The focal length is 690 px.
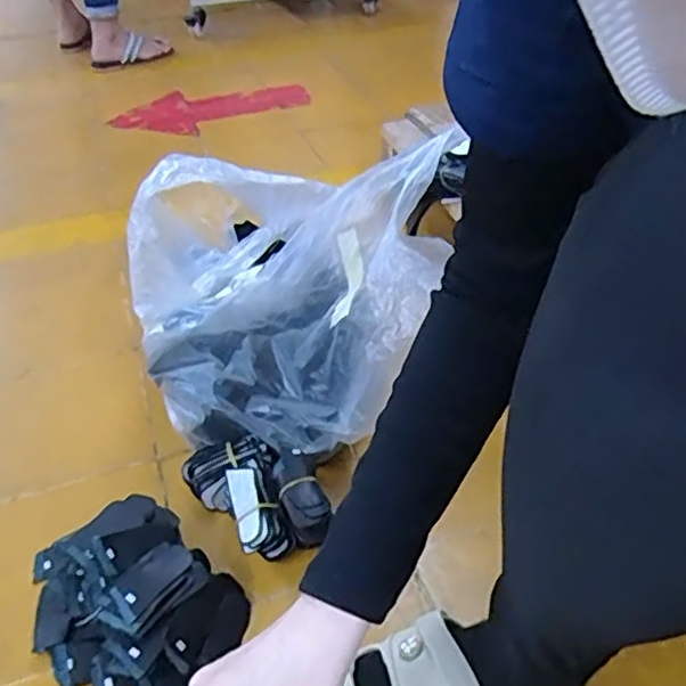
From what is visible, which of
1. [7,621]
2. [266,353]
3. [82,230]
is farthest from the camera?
[82,230]

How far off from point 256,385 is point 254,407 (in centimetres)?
2.2

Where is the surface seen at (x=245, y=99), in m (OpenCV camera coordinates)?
(-0.206, -0.515, 1.461)

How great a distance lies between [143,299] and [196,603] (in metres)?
0.287

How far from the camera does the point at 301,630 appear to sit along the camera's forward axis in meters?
0.375

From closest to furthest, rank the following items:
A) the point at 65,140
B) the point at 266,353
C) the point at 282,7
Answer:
the point at 266,353, the point at 65,140, the point at 282,7

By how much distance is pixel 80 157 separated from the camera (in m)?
1.329

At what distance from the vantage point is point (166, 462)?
725 mm

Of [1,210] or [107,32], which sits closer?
[1,210]

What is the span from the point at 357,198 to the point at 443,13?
1.591m

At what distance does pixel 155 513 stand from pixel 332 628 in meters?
0.290

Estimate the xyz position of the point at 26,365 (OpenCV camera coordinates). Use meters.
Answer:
(-0.394, 0.028, 0.860)

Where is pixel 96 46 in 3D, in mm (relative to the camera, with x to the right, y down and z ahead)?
(-573, -690, 1603)

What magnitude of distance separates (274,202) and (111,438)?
1.048ft

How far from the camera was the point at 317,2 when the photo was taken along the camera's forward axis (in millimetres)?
1908

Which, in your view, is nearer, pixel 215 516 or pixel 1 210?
pixel 215 516

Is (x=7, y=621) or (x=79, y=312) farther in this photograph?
(x=79, y=312)

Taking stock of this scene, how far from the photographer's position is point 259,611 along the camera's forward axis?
1.956 feet

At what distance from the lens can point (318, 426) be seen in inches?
27.02

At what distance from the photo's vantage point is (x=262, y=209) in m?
0.696

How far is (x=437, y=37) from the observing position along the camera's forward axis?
1977 millimetres

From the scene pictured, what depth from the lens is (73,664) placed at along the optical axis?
21.92 inches

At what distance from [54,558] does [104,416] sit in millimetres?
199
